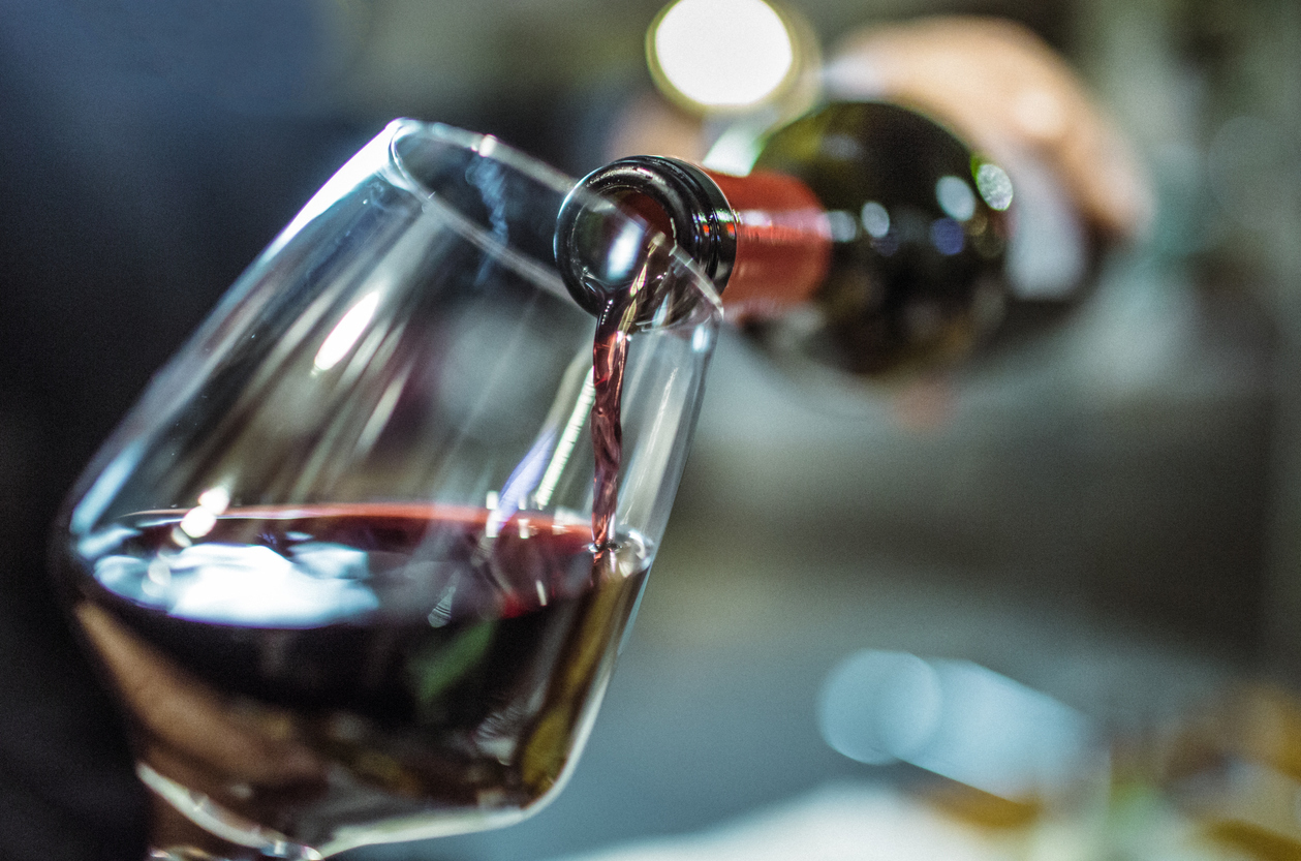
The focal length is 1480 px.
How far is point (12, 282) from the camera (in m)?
0.364
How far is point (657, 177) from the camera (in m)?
0.216
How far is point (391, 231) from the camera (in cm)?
20.4
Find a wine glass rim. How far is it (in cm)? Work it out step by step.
Pixel: (533, 175)
Opposite edges: (385, 132), (721, 302)
Size in the image = sqrt((721 - 385)^2 + (302 - 132)^2) = 377 px
True size: about 5.5 cm
Depth = focal length * true size / size in the image = 1480 * 5.5 / 377 = 21.6 cm
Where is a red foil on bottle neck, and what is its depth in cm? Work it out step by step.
Pixel: (774, 243)
Opposite edges: (773, 173), (774, 316)
Size in the image = sqrt((774 - 773)^2 + (316 - 173)^2) = 143 px
True size: about 2.4 cm
Depth = focal length * true size / size in the image = 1480 * 2.4 / 143 = 24.8 cm
